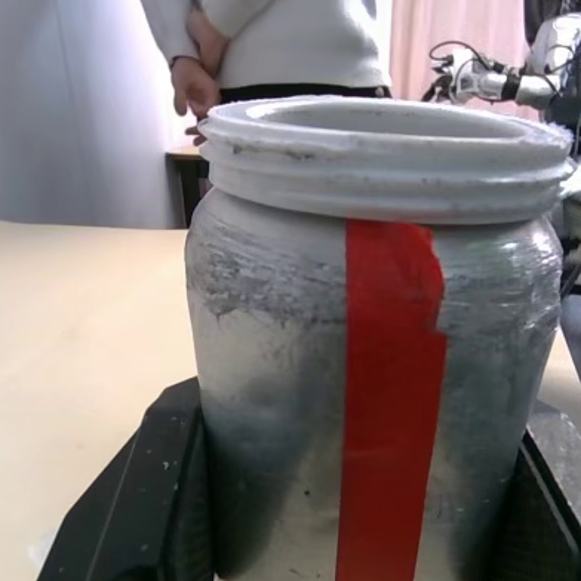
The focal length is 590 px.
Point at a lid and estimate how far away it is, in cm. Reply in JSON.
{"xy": [347, 157], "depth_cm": 5.5}
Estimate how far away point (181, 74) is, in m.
0.935
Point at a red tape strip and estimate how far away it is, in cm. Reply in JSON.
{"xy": [393, 269], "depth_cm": 5.8}
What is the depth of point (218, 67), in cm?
95.2
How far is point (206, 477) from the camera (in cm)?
7.7
